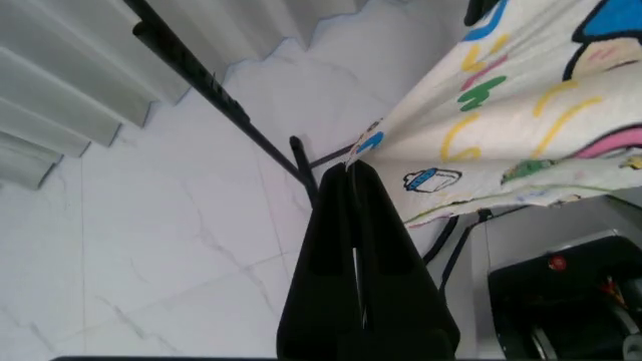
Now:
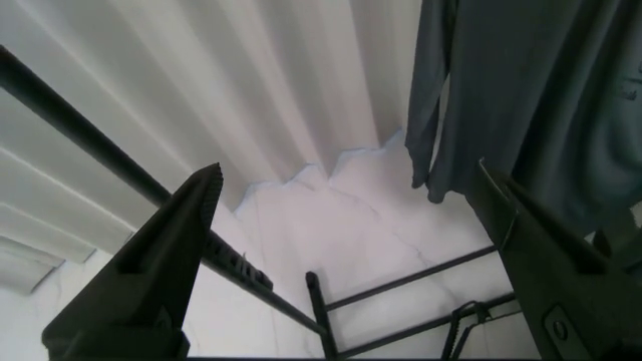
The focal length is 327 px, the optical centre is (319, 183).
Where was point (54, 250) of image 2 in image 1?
[52, 145]
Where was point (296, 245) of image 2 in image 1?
[279, 116]
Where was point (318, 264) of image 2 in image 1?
[300, 130]
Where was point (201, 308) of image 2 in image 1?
[197, 181]
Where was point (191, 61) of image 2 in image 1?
out of view
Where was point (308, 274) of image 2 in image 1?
[292, 138]
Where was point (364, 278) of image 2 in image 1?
[345, 137]
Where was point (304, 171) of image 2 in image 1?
[282, 45]
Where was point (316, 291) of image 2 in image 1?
[300, 152]
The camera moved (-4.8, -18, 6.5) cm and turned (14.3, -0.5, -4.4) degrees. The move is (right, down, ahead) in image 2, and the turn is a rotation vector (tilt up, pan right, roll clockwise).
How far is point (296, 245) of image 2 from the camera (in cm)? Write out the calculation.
Same point in image 1: (279, 116)
Lens distortion: small
With the camera's turn undone = (279, 116) rotated by (-14.3, 0.5, 4.4) degrees = (285, 196)
Shift in y = 196 - 245 = -49 px
Pixels from centre = 196 - 183 = 13 px
Depth = (focal length × move down - pixels from centre × move ahead) / shift = (327 × (-18) - 13 × 6.5) / (-49) = (-5886 - 84.5) / (-49) = -5970.5 / (-49) = 121.8 cm
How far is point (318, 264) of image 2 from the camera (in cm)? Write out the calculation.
Same point in image 1: (300, 130)
Lens distortion: small
With the camera's turn undone = (300, 130) rotated by (-14.3, 0.5, 4.4) degrees = (304, 211)
Shift in y = 211 - 264 = -53 px
Pixels from centre = 211 - 183 = 28 px
Depth = (focal length × move down - pixels from centre × move ahead) / shift = (327 × (-18) - 28 × 6.5) / (-53) = (-5886 - 182) / (-53) = -6068 / (-53) = 114.5 cm
